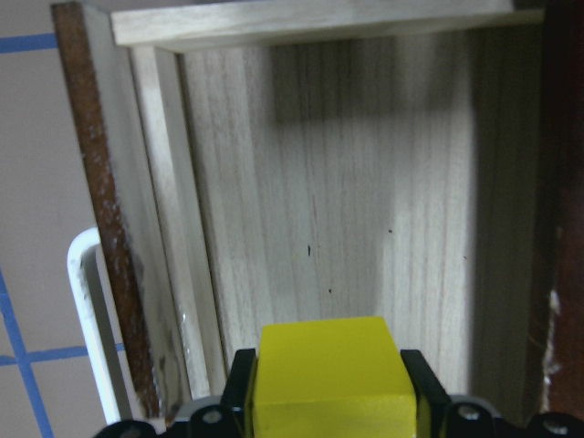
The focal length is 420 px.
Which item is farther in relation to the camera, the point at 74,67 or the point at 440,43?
the point at 440,43

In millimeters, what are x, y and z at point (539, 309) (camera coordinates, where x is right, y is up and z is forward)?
(81, -30, 140)

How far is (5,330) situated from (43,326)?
0.031m

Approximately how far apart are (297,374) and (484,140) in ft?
0.470

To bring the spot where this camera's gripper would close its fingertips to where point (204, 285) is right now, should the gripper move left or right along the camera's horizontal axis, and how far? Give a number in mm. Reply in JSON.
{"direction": "left", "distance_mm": 55}

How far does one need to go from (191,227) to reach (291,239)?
0.177 ft

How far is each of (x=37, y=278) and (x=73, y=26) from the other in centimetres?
27.8

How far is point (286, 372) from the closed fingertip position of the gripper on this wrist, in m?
0.023

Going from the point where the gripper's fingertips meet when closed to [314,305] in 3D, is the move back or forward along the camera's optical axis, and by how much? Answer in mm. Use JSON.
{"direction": "forward", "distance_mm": 67}

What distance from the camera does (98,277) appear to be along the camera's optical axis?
0.184 m

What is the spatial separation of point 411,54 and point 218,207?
115 mm

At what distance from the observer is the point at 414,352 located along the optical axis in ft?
0.489

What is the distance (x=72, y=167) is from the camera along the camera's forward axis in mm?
314

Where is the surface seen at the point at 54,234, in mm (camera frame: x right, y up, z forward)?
(-186, -10, 327)

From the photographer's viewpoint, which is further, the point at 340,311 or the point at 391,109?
the point at 340,311

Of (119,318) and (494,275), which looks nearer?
(119,318)

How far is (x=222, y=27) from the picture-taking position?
13.9 centimetres

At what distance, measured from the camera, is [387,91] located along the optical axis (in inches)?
7.79

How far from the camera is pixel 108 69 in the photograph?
0.132 m

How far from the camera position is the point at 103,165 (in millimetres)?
131

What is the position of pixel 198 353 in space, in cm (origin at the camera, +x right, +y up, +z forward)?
(-4.2, -5.8, 18.6)

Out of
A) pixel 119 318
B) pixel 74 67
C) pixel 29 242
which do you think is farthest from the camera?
pixel 29 242

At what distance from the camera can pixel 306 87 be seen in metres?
0.195

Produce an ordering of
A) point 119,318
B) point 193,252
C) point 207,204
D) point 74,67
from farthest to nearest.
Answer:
point 207,204 → point 193,252 → point 119,318 → point 74,67

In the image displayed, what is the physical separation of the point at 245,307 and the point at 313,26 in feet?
0.468

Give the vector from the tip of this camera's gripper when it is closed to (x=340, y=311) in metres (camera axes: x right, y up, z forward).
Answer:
(0.013, 0.008, 0.069)

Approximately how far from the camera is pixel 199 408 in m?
0.113
